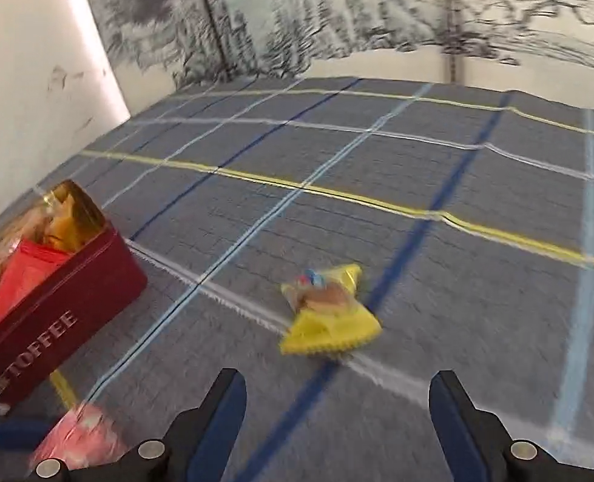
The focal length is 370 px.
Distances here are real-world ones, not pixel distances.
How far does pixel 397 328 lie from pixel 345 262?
0.055 metres

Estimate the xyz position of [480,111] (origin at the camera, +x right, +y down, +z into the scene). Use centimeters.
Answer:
(18.9, -14.3, 34.5)

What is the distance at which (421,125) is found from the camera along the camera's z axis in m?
0.335

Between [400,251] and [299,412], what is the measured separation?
0.352 ft

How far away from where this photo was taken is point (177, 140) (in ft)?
1.500

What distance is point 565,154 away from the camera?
0.828 feet

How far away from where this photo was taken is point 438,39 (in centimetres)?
51.2

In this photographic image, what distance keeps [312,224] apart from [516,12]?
47.7cm

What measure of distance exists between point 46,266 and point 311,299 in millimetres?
190

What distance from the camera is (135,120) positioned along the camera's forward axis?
2.123 ft

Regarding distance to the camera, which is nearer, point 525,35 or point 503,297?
point 503,297

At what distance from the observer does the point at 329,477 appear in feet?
0.388

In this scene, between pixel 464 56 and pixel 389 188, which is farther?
pixel 464 56

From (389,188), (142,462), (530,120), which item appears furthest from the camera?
(530,120)

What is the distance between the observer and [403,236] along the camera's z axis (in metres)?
0.214

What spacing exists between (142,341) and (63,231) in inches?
5.65

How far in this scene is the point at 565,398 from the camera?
0.373 feet

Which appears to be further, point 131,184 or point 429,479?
point 131,184

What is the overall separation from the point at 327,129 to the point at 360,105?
0.075 m

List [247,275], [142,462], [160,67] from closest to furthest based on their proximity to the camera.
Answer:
[142,462]
[247,275]
[160,67]

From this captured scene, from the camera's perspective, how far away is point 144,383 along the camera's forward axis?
173mm

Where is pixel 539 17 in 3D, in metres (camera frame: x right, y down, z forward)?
(0.333, -0.338, 0.382)

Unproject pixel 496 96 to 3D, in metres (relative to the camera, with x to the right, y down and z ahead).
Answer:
(0.230, -0.180, 0.376)
